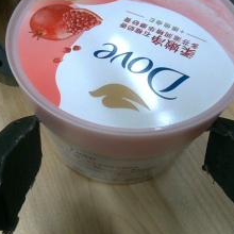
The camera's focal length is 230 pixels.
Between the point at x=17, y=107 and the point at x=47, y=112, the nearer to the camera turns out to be the point at x=47, y=112.
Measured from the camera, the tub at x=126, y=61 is 74 mm away.
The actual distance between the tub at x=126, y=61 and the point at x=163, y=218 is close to 91 mm.
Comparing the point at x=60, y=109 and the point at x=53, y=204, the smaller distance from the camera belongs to the point at x=60, y=109.
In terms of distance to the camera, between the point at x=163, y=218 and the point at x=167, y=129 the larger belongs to the point at x=163, y=218.
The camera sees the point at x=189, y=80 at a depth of 71 mm.
